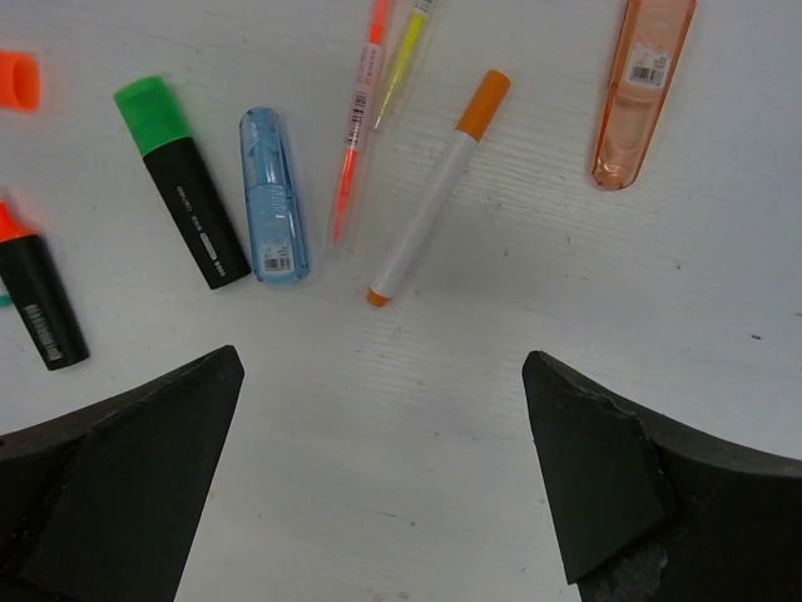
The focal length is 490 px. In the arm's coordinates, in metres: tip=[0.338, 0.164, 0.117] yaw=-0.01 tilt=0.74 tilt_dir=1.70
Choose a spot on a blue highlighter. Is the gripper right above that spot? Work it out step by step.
Blue highlighter: pixel (280, 253)
Going straight down, the gripper lands at: (415, 309)
Offset right in the picture ≈ -0.066 m
Offset up in the picture ≈ 0.028 m
Picture right, in the arm's axes = (cos(yaw), sin(yaw)) = (cos(-0.01), sin(-0.01)) = (1.000, -0.010)
Picture up, in the arm's axes = (-sin(yaw), cos(yaw)) = (0.010, 1.000)
Move = offset right × picture right + offset up × picture up = -0.066 × (1.000, -0.010) + 0.028 × (0.010, 1.000) = (-0.066, 0.029) m
Target = tip + move = (0.338, 0.164) + (-0.066, 0.029) = (0.272, 0.193) m
Length of the move = √((-0.066)² + 0.029²) = 0.072 m
Lined up (within 0.02 m)? 0.072 ≥ 0.02, so no
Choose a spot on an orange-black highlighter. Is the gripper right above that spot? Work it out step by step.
Orange-black highlighter: pixel (29, 275)
Going straight down, the gripper lands at: (415, 309)
Offset right in the picture ≈ -0.207 m
Offset up in the picture ≈ 0.016 m
Picture right, in the arm's axes = (cos(yaw), sin(yaw)) = (cos(-0.01), sin(-0.01)) = (1.000, -0.010)
Picture up, in the arm's axes = (-sin(yaw), cos(yaw)) = (0.010, 1.000)
Move = offset right × picture right + offset up × picture up = -0.207 × (1.000, -0.010) + 0.016 × (0.010, 1.000) = (-0.207, 0.018) m
Target = tip + move = (0.338, 0.164) + (-0.207, 0.018) = (0.131, 0.182) m
Length of the move = √((-0.207)² + 0.018²) = 0.208 m
Lined up (within 0.02 m)? 0.208 ≥ 0.02, so no
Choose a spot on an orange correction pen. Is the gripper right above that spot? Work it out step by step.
Orange correction pen: pixel (656, 24)
Going straight down, the gripper lands at: (415, 309)
Offset right in the picture ≈ 0.103 m
Offset up in the picture ≈ 0.127 m
Picture right, in the arm's axes = (cos(yaw), sin(yaw)) = (cos(-0.01), sin(-0.01)) = (1.000, -0.010)
Picture up, in the arm's axes = (-sin(yaw), cos(yaw)) = (0.010, 1.000)
Move = offset right × picture right + offset up × picture up = 0.103 × (1.000, -0.010) + 0.127 × (0.010, 1.000) = (0.104, 0.126) m
Target = tip + move = (0.338, 0.164) + (0.104, 0.126) = (0.442, 0.290) m
Length of the move = √(0.104² + 0.126²) = 0.163 m
Lined up (within 0.02 m)? 0.163 ≥ 0.02, so no
